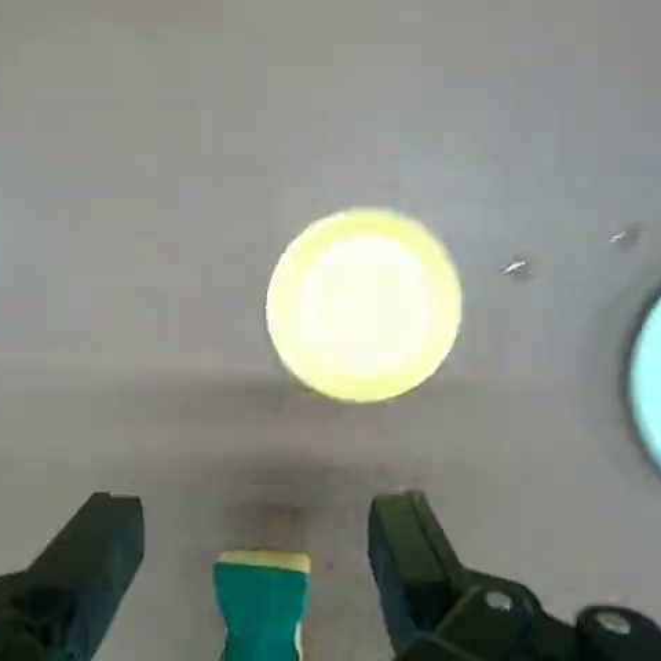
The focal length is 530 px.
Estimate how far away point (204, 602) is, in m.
0.40
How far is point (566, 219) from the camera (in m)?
0.36
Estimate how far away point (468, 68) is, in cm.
35.8
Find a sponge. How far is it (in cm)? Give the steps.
Location: (259, 584)
Edge pixels: (219, 605), (306, 605)
Size in pixels = 306 - 219 = 87 px
Actual size ~ 6.0 cm
Depth = focal length * actual size / size in pixels = 530 * 6.0 / 87 = 36.6 cm
